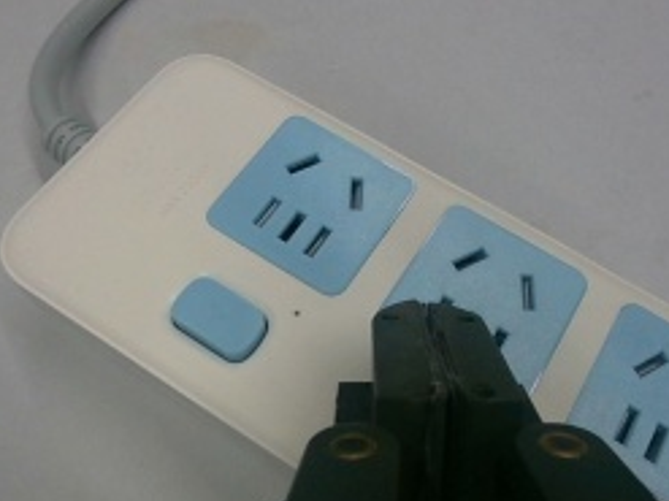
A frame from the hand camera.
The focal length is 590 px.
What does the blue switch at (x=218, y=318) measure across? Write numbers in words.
one centimetre
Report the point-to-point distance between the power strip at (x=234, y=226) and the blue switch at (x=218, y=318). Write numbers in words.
two centimetres
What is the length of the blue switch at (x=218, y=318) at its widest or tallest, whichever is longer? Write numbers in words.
two centimetres
